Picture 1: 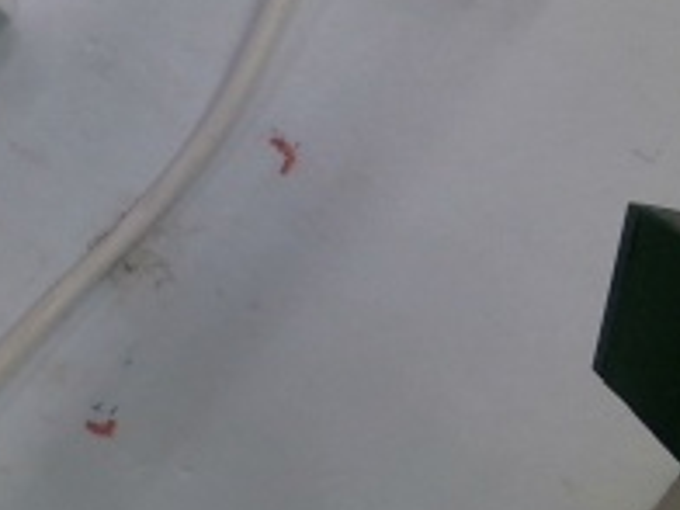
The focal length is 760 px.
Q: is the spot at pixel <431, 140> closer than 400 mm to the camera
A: Yep.
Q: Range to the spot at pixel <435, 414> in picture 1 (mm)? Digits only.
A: 229
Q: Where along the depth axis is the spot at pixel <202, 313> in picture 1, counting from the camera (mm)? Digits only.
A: 217
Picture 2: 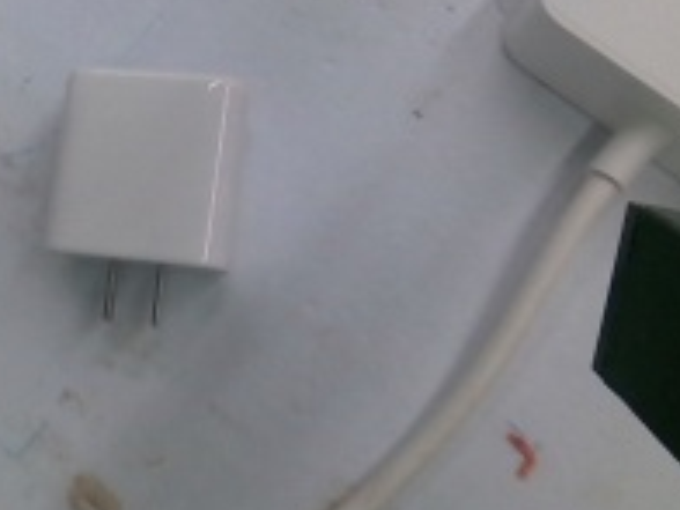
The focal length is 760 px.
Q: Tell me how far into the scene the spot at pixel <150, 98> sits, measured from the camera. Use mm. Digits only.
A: 184
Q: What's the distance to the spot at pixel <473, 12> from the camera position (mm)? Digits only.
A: 219
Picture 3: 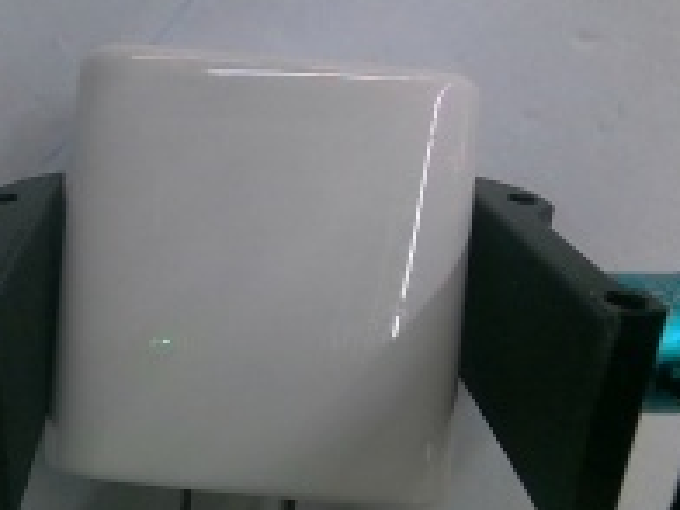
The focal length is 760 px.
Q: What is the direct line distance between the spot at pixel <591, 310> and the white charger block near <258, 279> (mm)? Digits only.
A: 31
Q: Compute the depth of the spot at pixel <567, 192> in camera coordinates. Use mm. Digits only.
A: 118
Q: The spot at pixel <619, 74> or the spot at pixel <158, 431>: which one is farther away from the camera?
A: spot at pixel <619, 74>
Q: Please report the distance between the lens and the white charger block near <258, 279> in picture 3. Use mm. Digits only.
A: 79
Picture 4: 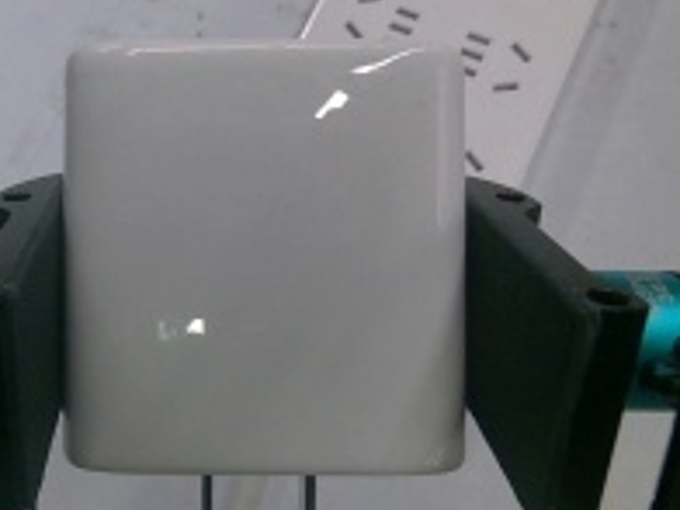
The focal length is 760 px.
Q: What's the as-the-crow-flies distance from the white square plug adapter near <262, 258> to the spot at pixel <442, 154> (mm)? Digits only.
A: 25
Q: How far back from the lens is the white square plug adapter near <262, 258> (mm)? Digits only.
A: 90
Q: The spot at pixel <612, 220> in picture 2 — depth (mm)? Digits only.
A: 215
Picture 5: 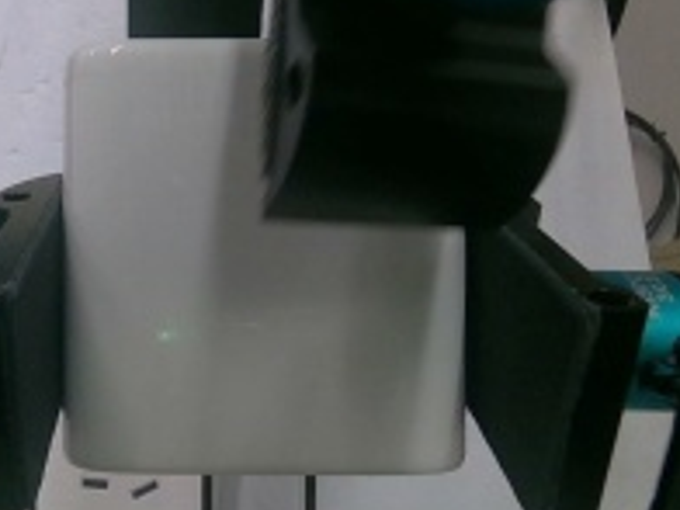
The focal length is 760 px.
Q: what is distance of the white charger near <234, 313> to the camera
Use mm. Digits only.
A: 85
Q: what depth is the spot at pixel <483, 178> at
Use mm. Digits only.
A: 89
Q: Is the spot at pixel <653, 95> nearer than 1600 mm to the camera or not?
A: Yep.
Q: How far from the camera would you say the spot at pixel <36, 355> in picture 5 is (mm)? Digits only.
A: 77
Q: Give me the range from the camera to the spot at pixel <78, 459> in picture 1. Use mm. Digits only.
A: 215
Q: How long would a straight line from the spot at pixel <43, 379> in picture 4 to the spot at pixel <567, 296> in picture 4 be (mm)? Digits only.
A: 57
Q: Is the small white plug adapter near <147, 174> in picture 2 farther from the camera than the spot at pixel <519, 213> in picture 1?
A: Nope.
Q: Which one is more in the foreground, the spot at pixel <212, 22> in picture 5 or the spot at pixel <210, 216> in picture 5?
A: spot at pixel <210, 216> in picture 5
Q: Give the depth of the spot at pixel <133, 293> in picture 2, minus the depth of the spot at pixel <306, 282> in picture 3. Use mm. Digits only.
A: 124
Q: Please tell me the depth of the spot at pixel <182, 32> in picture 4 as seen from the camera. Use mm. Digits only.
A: 291
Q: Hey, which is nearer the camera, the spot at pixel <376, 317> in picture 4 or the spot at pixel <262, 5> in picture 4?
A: spot at pixel <376, 317> in picture 4
